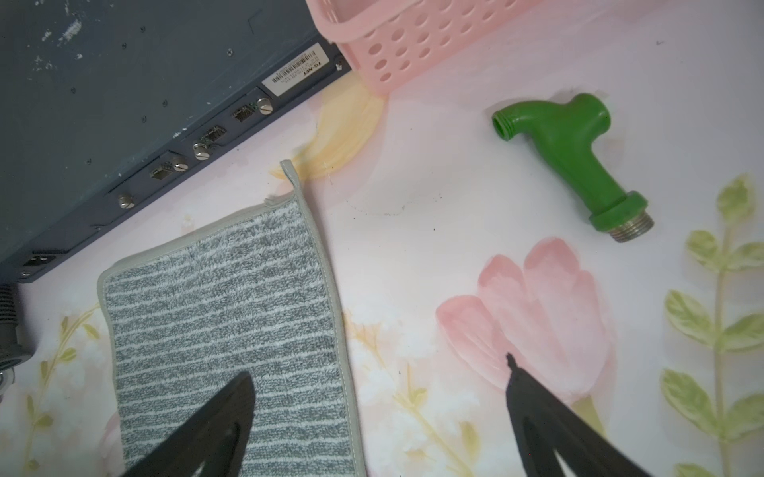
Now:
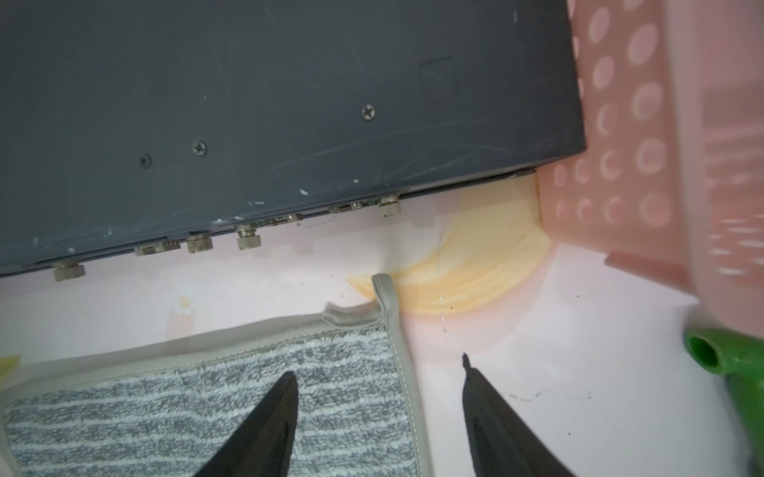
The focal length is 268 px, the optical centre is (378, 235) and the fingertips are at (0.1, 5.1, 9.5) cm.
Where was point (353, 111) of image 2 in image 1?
[221, 54]
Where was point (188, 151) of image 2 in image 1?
[160, 106]
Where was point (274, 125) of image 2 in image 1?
[193, 78]
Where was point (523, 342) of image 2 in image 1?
[383, 174]
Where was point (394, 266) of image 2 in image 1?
[294, 154]
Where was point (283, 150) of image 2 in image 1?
[197, 87]
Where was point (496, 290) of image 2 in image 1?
[357, 145]
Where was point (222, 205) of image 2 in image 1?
[176, 125]
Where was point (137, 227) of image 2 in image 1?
[143, 151]
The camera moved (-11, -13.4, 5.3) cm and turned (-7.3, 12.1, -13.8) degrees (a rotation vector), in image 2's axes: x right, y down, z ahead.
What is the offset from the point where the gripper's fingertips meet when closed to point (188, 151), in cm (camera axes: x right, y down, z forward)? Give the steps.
Same point in image 1: (160, 106)
Lens distortion: small
Without the rotation = (160, 106) rotated by (7.3, -12.1, 13.8) degrees = (73, -52)
Disparity in y = -52 − 151 = -203 px
Pixels from centre = -52 − 235 = -287 px
Depth = (focal length × move down − pixels from centre × move ahead) ÷ disparity = (268 × (-13.4) − (-287) × 5.3) ÷ (-203) = (-3591.2 − (-1521.1)) ÷ (-203) = -2070.1 ÷ (-203) = 10.2 cm
Right of the camera ≈ -7.2 cm
Down from the camera ≈ -3.0 cm
Offset = (right, down, depth) − fingertips = (-7.2, -3.0, 10.2) − (0.1, 5.1, 9.5) = (-7.3, -8.1, 0.7) cm
Between the fingers? no
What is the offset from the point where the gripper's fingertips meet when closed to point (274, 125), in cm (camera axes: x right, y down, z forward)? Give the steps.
Same point in image 1: (193, 78)
Lens distortion: small
Without the rotation = (193, 78) rotated by (7.3, -12.1, 13.8) degrees = (130, -72)
Disparity in y = -72 − 125 = -197 px
Pixels from centre = -72 − 235 = -307 px
Depth = (focal length × move down − pixels from centre × move ahead) ÷ disparity = (268 × (-13.4) − (-307) × 5.3) ÷ (-197) = (-3591.2 − (-1627.1)) ÷ (-197) = -1964.1 ÷ (-197) = 10.0 cm
Right of the camera ≈ -3.8 cm
Down from the camera ≈ -3.8 cm
Offset = (right, down, depth) − fingertips = (-3.8, -3.8, 10.0) − (0.1, 5.1, 9.5) = (-3.9, -8.9, 0.5) cm
Between the fingers? no
